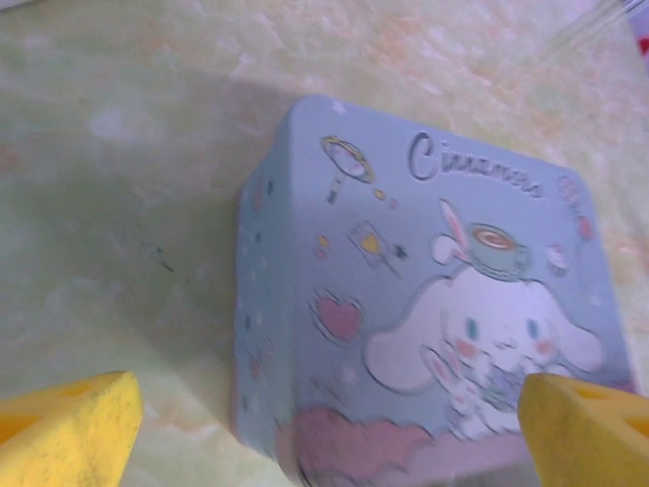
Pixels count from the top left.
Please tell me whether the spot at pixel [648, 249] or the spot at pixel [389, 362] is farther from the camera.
The spot at pixel [648, 249].
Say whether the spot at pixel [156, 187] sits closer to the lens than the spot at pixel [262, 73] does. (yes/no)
Yes.
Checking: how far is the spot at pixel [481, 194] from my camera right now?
17 cm.
